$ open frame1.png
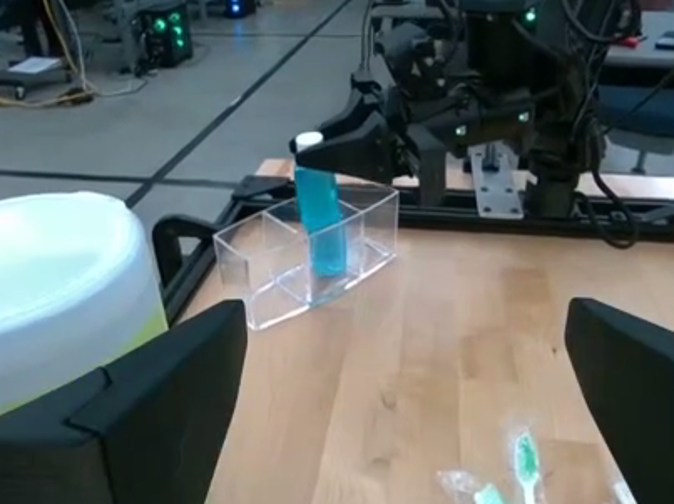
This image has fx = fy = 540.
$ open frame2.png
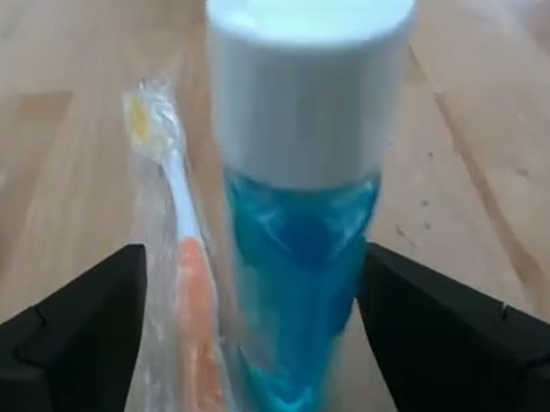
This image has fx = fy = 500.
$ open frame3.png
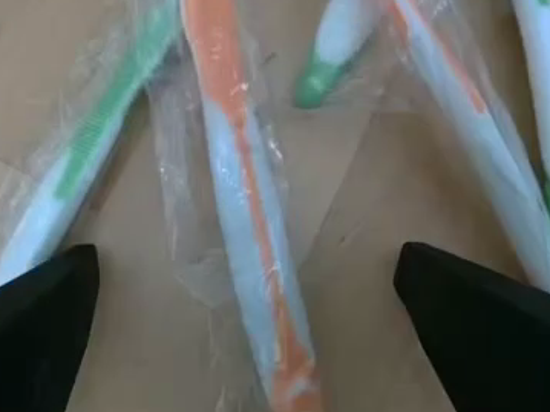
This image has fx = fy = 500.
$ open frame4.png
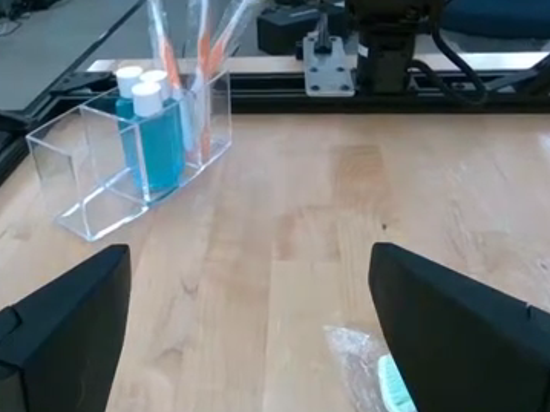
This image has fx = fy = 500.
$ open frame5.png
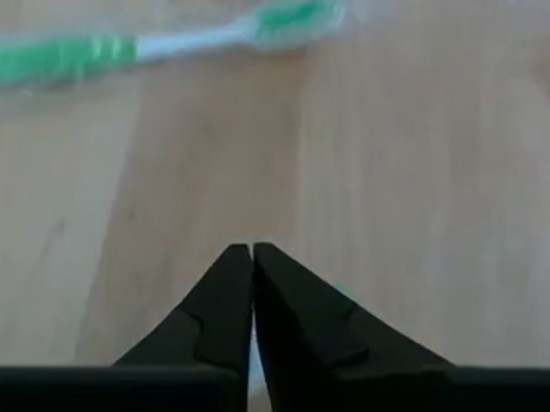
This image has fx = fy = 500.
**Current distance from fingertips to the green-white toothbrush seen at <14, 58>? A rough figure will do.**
approximately 4 inches

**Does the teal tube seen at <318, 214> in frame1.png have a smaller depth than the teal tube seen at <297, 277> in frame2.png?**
no

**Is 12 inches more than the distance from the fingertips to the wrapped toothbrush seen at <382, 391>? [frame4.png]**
yes

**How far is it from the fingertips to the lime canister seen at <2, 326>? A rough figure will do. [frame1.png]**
approximately 5 inches

